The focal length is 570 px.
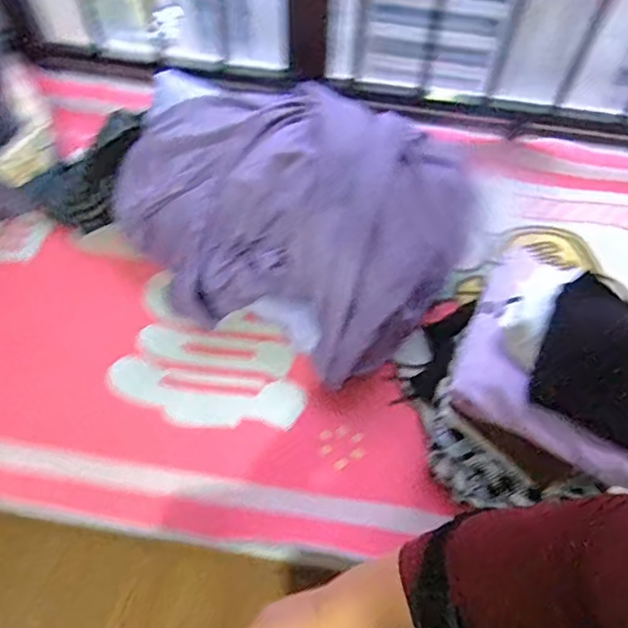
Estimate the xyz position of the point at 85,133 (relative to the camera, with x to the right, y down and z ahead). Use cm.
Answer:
(-42.5, -33.7, 107.0)

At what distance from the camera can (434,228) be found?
0.803 metres

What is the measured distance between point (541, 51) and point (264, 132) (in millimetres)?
560

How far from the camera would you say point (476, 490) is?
72.4 cm

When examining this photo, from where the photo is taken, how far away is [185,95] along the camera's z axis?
3.108 feet

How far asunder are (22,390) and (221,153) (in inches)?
19.05

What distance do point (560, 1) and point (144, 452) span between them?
1.031 meters

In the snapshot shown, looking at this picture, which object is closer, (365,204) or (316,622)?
(316,622)

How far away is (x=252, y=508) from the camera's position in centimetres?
75.7

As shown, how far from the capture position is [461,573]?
35.6cm

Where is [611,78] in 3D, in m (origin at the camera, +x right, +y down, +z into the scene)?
(0.525, -0.415, 1.011)

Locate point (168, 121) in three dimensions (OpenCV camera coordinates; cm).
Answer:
(-23.8, -31.5, 93.8)

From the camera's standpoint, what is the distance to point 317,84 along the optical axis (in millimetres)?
922

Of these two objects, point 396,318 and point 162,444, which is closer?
point 396,318

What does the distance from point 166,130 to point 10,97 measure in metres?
0.245

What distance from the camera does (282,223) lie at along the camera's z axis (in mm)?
776

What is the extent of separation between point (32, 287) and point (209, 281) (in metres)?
0.328

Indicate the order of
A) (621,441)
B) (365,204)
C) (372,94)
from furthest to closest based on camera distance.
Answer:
(372,94) > (365,204) > (621,441)

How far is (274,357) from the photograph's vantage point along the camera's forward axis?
843 mm

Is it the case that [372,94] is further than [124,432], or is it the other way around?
[372,94]

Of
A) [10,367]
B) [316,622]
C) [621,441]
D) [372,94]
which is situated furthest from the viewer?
[372,94]

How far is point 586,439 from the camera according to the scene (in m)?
0.659

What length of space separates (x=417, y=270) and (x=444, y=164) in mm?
180
